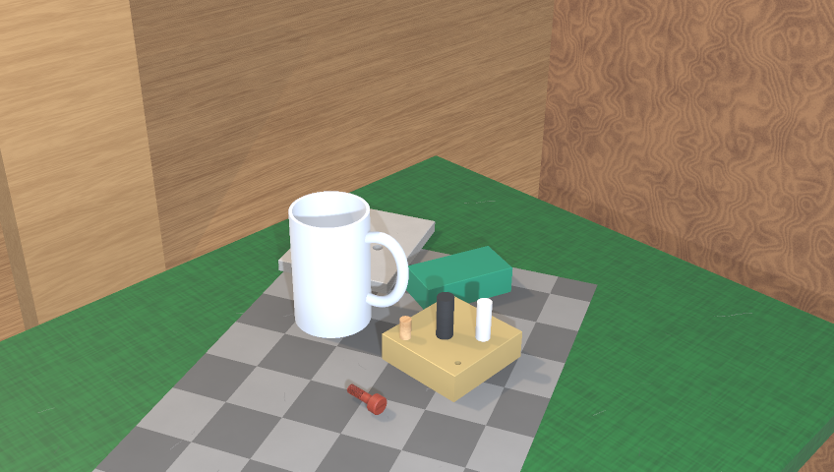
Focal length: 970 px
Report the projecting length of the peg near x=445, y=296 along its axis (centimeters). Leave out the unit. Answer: 4
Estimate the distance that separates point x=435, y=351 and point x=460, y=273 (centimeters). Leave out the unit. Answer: 12
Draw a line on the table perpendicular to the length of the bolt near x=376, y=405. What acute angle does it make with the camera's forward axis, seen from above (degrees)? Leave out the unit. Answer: 41
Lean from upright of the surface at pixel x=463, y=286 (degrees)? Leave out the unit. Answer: 1
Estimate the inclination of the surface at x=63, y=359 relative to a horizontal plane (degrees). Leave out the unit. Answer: 0
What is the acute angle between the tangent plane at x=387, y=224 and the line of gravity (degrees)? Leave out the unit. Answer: 90
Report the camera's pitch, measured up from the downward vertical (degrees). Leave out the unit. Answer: 60
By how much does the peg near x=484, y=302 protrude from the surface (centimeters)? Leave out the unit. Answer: 3
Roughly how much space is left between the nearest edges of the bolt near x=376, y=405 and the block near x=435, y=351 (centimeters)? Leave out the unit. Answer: 4
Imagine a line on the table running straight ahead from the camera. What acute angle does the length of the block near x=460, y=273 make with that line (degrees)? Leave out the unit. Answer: 63
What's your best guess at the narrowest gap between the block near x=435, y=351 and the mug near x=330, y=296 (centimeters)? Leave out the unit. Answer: 2
